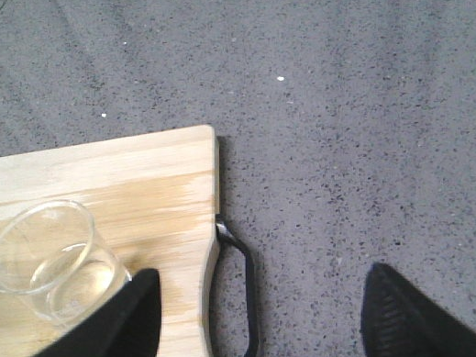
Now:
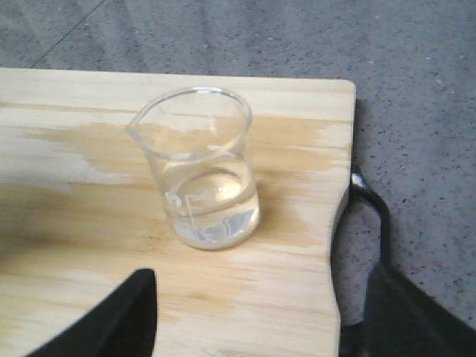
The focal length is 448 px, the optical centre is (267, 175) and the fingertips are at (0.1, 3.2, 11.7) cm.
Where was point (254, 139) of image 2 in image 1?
[124, 210]
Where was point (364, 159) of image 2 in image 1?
[232, 199]
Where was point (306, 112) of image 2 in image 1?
[172, 168]
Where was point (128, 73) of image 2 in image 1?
out of view
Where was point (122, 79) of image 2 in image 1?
out of view
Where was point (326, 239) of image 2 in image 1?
[199, 301]
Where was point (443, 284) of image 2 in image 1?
[302, 310]
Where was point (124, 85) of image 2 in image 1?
out of view
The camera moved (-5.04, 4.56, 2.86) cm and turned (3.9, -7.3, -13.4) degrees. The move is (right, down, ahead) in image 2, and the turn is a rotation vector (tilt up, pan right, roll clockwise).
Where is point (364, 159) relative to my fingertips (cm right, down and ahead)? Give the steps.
Same point in image 1: (232, 199)
Lens distortion: small
With the camera's turn undone = (232, 199) rotated by (-3.9, 7.3, 13.4) degrees = (280, 227)
Disparity in x = 280 - 364 = -84 px
Pixels from centre = 280 - 267 = 13 px
Depth = (focal length · move right - pixels from centre · move ahead) / disparity = (448 · (-5.04) - 13 · 2.86) / (-84) = (-2257.92 - 37.18) / (-84) = -2295.1 / (-84) = 27.3 cm
Right of the camera = (x - centre x) · depth / focal length = (364 - 267) · 27.3 / 448 = 5.9 cm
Down from the camera = (y - centre y) · depth / focal length = (159 - 175) · 27.3 / 448 = -1.0 cm
Offset = (right, down, depth) - fingertips = (5.9, -1.0, 27.3) - (0.1, 3.2, 11.7) = (5.8, -4.2, 15.6) cm
Between the fingers? no
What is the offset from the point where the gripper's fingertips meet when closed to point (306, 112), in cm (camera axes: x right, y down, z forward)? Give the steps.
Same point in image 1: (172, 168)
Lens distortion: small
With the camera's turn undone = (172, 168) rotated by (-3.9, 7.3, 13.4) degrees = (231, 183)
Disparity in x = 231 - 306 = -75 px
Pixels from centre = 231 - 267 = -36 px
Depth = (focal length · move right - pixels from centre · move ahead) / disparity = (448 · (-5.04) - (-36) · 2.86) / (-75) = (-2257.92 - (-102.96)) / (-75) = -2154.96 / (-75) = 28.7 cm
Right of the camera = (x - centre x) · depth / focal length = (306 - 267) · 28.7 / 448 = 2.5 cm
Down from the camera = (y - centre y) · depth / focal length = (112 - 175) · 28.7 / 448 = -4.0 cm
Offset = (right, down, depth) - fingertips = (2.5, -4.0, 28.7) - (0.1, 3.2, 11.7) = (2.4, -7.2, 17.0) cm
Between the fingers? no
